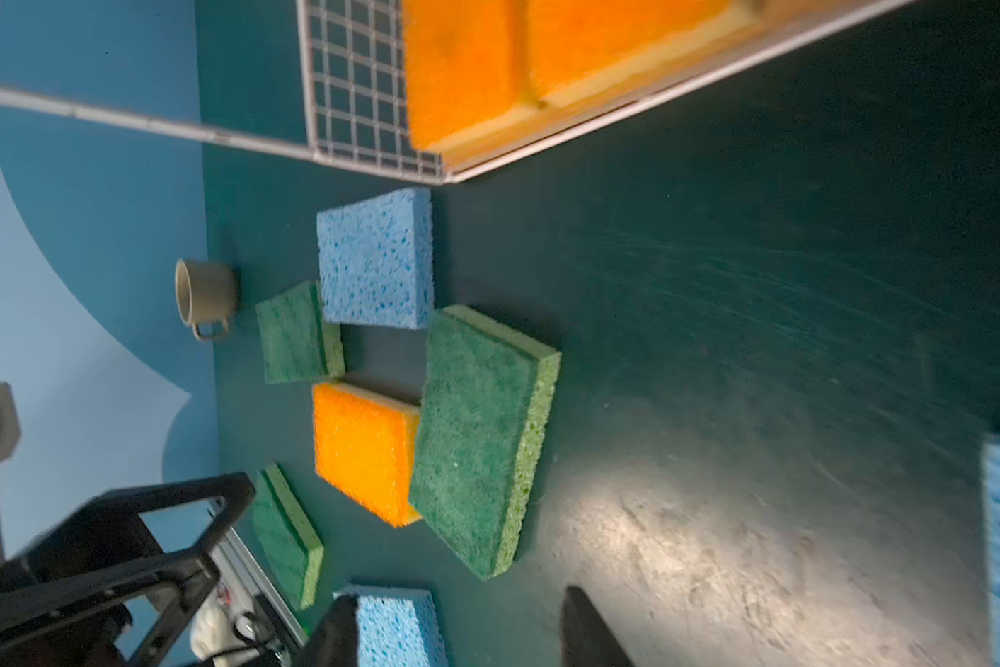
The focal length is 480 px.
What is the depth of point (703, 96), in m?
0.161
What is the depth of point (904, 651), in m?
0.137
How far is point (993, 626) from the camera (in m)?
0.123
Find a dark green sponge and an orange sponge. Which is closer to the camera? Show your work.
Dark green sponge: pixel (286, 536), depth ~ 44.3 cm
Orange sponge: pixel (362, 424), depth ~ 31.9 cm
Comparison: 31.9 < 44.3
Closer: orange sponge
